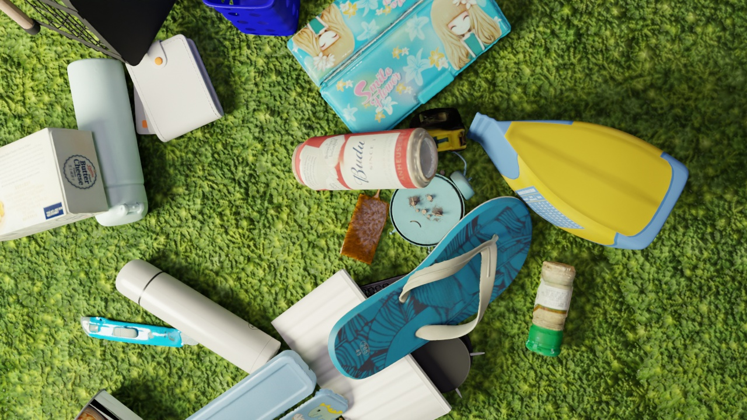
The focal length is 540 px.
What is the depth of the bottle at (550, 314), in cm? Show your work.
Edges: (561, 263), (542, 355)
Actual size parallel to the image plane ≈ 11.4 cm
Size in pixels = √((561 − 542)² + (355 − 263)²) = 94 px
Distance from the camera = focal length × actual size ÷ size in pixels = 540 × 11.4 ÷ 94 = 65.5 cm
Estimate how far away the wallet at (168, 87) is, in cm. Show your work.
Edges: (153, 42), (191, 130)
Actual size parallel to the image plane ≈ 12.4 cm
Size in pixels = √((191 − 153)² + (130 − 42)²) = 96 px
Distance from the camera = focal length × actual size ÷ size in pixels = 540 × 12.4 ÷ 96 = 69.8 cm
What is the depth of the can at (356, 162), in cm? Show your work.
Edges: (291, 167), (437, 156)
Actual size parallel to the image plane ≈ 17.1 cm
Size in pixels = √((437 − 291)² + (167 − 156)²) = 146 px
Distance from the camera = focal length × actual size ÷ size in pixels = 540 × 17.1 ÷ 146 = 63.2 cm
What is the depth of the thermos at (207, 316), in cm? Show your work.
Edges: (120, 270), (269, 360)
Actual size parallel to the image plane ≈ 22.4 cm
Size in pixels = √((269 − 120)² + (360 − 270)²) = 174 px
Distance from the camera = focal length × actual size ÷ size in pixels = 540 × 22.4 ÷ 174 = 69.5 cm
